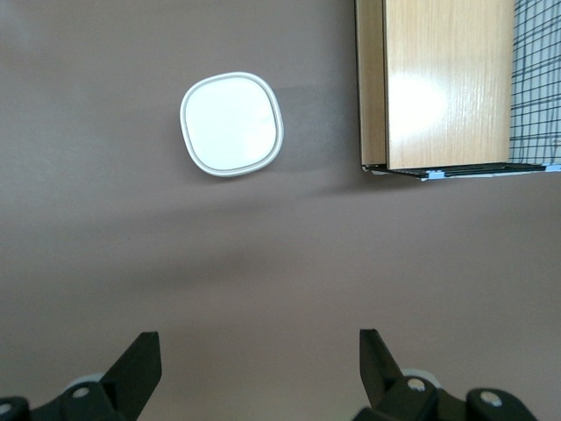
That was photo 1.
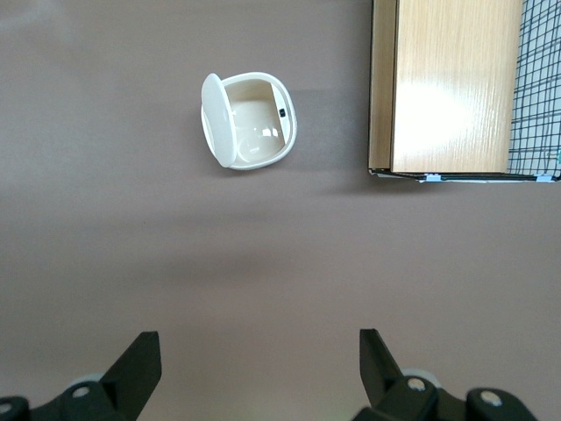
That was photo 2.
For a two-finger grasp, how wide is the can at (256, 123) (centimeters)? 13.3
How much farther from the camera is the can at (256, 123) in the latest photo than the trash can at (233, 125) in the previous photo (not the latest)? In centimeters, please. 10.9
